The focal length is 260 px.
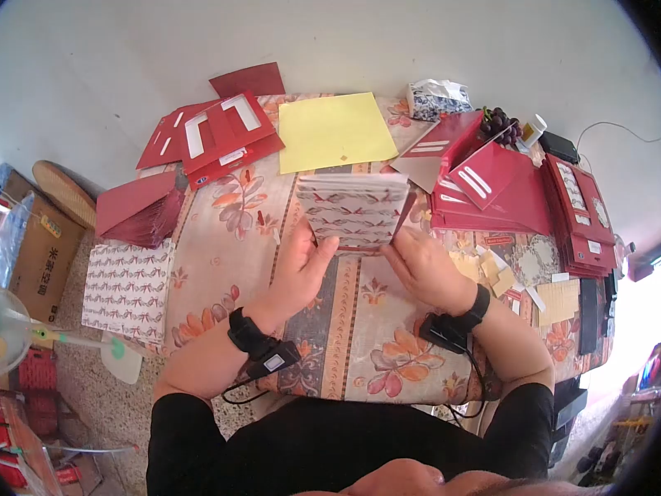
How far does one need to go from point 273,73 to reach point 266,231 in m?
0.372

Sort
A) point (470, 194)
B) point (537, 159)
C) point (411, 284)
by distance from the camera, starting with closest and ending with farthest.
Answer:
point (411, 284) → point (470, 194) → point (537, 159)

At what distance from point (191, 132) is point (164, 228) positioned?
0.811 feet

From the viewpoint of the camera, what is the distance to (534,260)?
0.335 metres

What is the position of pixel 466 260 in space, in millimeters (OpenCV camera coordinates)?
(209, 21, 349)

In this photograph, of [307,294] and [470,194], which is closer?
[307,294]

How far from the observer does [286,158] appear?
434 mm

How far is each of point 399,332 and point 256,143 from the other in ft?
1.350

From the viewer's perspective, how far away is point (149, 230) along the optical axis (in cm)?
32.6

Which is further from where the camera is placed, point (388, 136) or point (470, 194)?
point (388, 136)

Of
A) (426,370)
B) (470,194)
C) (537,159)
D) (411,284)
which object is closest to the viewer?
(411,284)

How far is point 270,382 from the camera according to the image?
1.033ft

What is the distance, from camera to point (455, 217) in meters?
0.374

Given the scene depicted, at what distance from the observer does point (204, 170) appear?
430mm

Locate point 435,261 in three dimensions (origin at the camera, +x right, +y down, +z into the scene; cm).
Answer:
(11.7, 1.6, 26.7)

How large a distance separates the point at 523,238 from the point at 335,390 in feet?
1.317

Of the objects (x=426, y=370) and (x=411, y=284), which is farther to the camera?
(x=426, y=370)

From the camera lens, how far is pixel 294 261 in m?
0.280

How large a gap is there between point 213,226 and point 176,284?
4.63 inches

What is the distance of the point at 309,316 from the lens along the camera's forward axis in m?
0.344

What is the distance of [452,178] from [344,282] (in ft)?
0.846

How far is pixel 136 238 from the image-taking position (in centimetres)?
33.5

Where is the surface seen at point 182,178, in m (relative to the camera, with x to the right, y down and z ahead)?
(-0.301, -0.143, 0.444)
